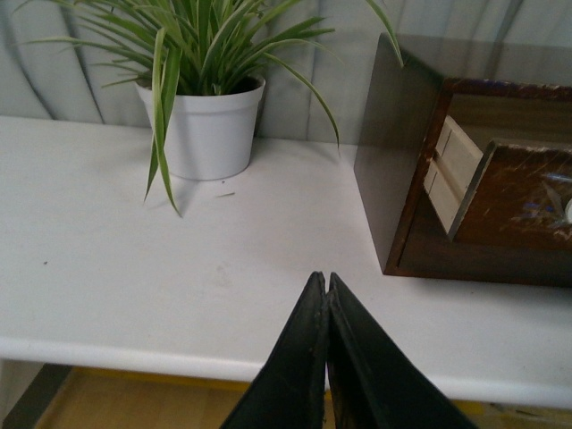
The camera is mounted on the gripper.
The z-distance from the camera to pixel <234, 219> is 0.48 m.
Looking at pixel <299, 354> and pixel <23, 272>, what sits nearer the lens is pixel <299, 354>.
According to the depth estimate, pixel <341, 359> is 0.08 m from the camera.
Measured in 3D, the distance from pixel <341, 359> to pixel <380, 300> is 0.31 m.
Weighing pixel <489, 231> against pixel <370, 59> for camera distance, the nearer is pixel <489, 231>.
